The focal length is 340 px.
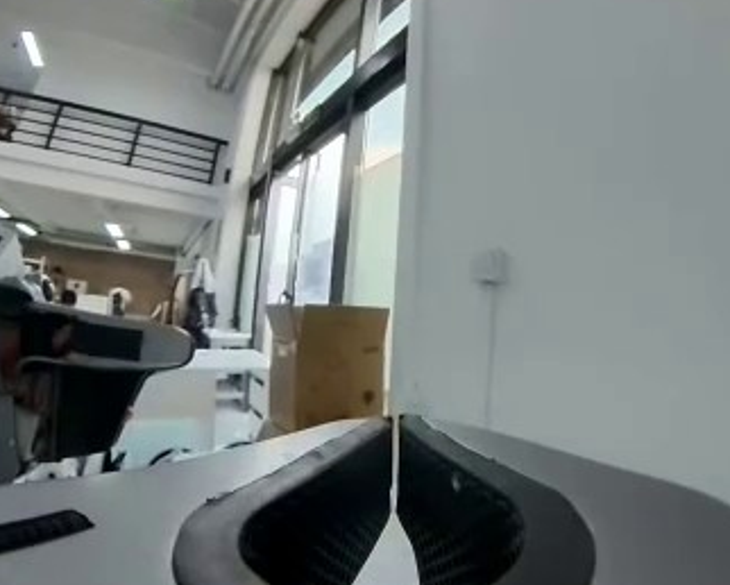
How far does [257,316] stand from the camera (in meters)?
3.343

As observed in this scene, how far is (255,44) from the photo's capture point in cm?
407.5

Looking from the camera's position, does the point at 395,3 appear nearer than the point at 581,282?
No

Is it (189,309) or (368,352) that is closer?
(368,352)

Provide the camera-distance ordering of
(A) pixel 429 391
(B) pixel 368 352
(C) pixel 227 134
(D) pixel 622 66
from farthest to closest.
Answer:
(C) pixel 227 134
(B) pixel 368 352
(A) pixel 429 391
(D) pixel 622 66

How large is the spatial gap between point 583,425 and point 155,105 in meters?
6.173

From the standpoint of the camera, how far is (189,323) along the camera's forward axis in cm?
359.9

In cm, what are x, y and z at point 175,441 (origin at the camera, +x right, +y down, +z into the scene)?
(-99.2, 79.4, 164.4)

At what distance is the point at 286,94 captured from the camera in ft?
12.219

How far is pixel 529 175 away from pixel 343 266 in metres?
1.440

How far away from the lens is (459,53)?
3.155 ft

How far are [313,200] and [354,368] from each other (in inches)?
68.85

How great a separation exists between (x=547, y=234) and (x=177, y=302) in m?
4.018

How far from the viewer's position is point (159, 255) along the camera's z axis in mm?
6336

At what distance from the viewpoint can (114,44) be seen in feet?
12.953

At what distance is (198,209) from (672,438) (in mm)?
5557

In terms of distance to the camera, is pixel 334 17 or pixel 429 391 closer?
pixel 429 391

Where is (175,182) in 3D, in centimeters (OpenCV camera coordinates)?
(-284.5, -157.4, 459.5)

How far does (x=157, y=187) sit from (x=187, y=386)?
4.059 meters

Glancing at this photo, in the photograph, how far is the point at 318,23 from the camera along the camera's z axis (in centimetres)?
333.6

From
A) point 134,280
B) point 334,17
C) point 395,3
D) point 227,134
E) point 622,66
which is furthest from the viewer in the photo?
point 134,280

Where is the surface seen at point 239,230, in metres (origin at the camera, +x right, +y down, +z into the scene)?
(-1.624, -0.777, 4.219)

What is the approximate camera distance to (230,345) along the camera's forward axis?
3304 millimetres
